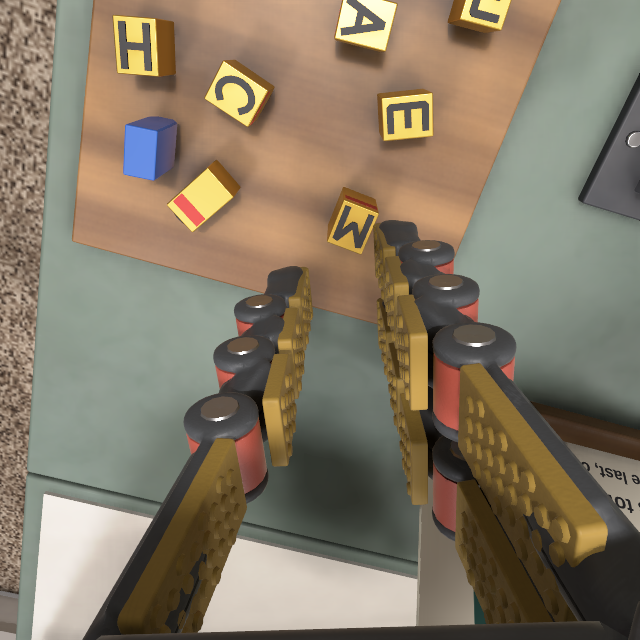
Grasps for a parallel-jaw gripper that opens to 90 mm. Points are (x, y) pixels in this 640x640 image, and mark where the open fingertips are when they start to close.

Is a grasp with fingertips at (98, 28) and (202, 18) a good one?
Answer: Yes

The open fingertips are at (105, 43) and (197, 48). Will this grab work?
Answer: Yes

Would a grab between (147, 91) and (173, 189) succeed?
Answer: Yes

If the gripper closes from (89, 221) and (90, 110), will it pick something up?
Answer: No

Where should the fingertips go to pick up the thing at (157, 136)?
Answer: [[121, 134], [198, 151]]

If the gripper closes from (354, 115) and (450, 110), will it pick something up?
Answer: Yes

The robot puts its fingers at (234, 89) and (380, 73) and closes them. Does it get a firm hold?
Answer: No

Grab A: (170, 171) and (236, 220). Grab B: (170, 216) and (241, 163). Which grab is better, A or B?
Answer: B

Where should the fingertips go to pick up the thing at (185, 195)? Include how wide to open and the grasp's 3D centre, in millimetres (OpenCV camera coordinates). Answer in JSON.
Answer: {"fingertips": [[169, 221], [247, 162]], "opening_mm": 52, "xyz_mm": [-57, -64, 278]}

